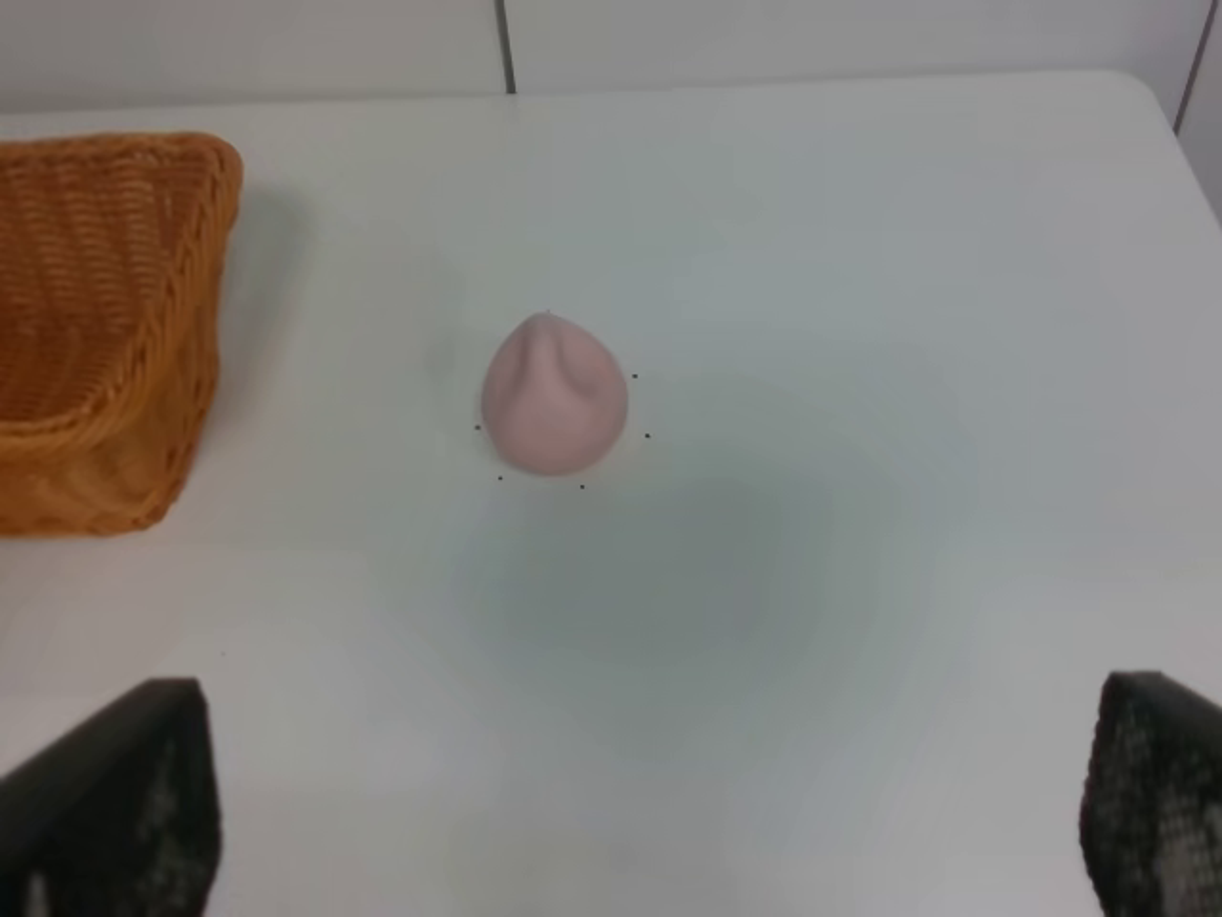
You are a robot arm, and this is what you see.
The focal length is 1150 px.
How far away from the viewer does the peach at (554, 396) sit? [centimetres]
About 48.1 centimeters

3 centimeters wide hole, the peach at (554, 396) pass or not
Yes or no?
No

